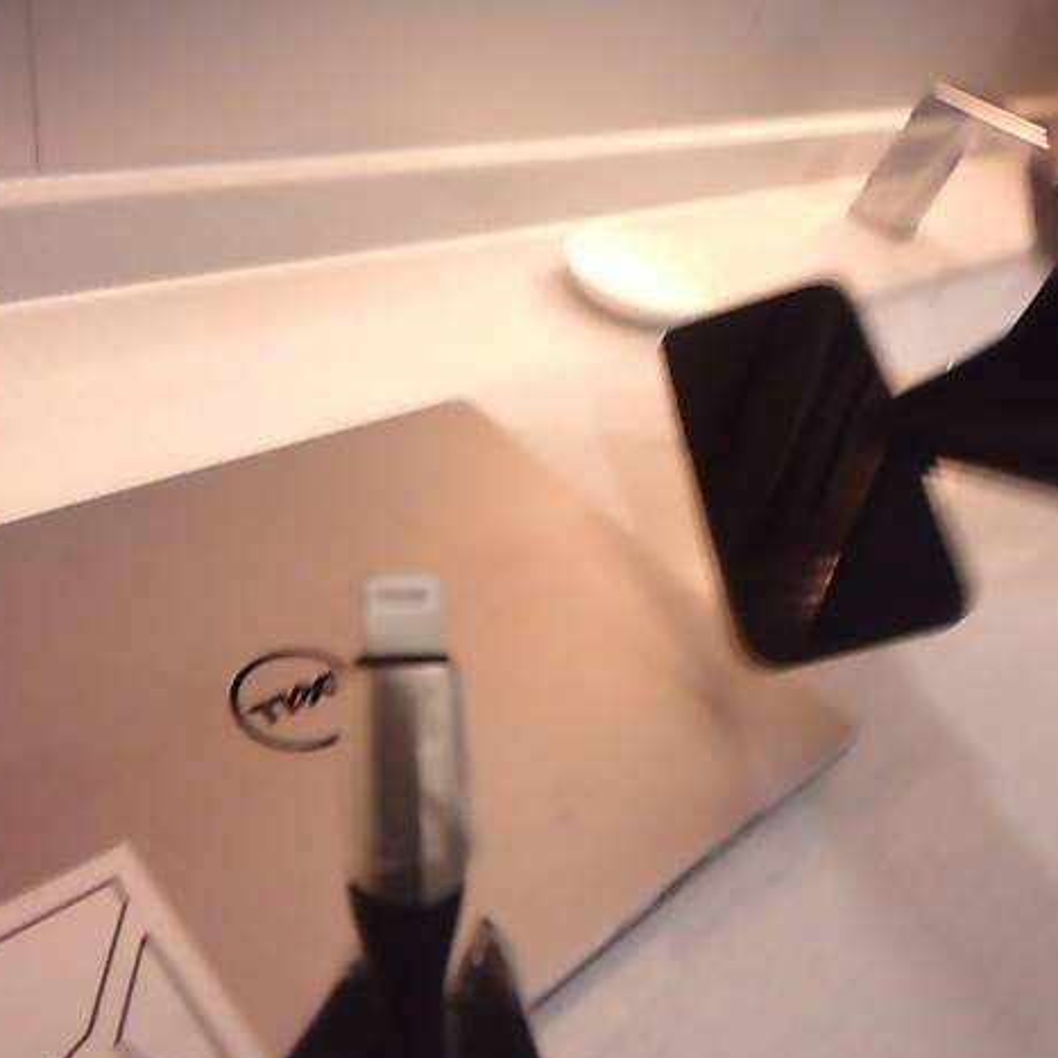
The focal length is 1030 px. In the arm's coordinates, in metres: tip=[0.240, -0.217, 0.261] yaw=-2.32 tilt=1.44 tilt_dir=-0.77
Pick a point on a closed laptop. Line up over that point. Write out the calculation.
Closed laptop: pixel (84, 773)
Spot straight below the gripper: (430, 958)
Error right in the picture ≈ -0.086 m
Error up in the picture ≈ 0.134 m
Picture right, in the arm's axes = (cos(yaw), sin(yaw)) = (cos(-2.32), sin(-2.32)) = (-0.681, -0.732)
Picture up, in the arm's axes = (-sin(yaw), cos(yaw)) = (0.732, -0.681)
Move = error right * picture right + error up * picture up = -0.086 * (-0.681, -0.732) + 0.134 * (0.732, -0.681) = (0.157, -0.028) m
Target = tip + move = (0.240, -0.217) + (0.157, -0.028) = (0.397, -0.245) m
Distance to move = sqrt(0.157^2 + (-0.028)^2) = 0.159 m
Lined up already (within 0.02 m)? 0.159 >= 0.02, so no
